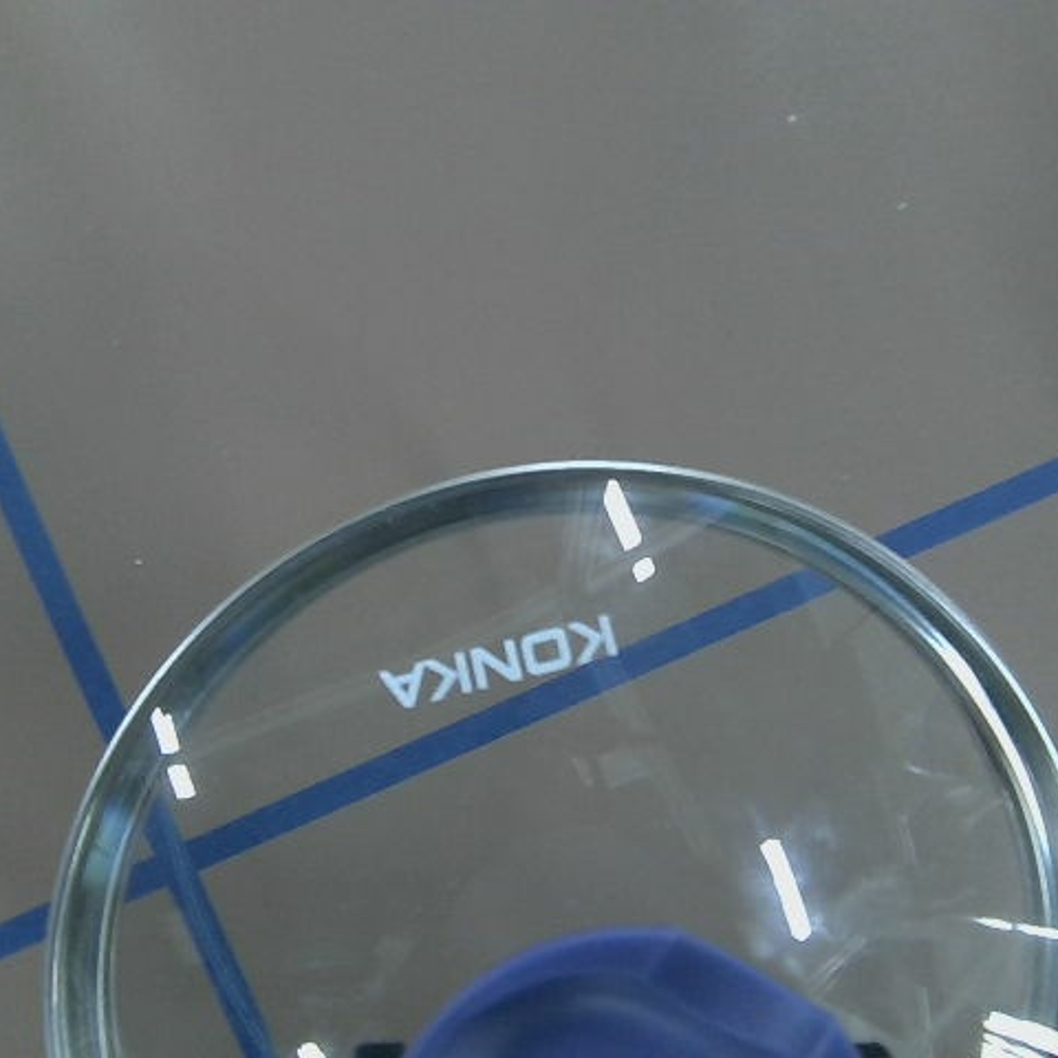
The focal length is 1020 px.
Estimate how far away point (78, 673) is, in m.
0.315
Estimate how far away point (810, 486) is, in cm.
31.9
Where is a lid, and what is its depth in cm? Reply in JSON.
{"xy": [536, 706], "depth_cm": 31.5}
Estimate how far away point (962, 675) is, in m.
0.199
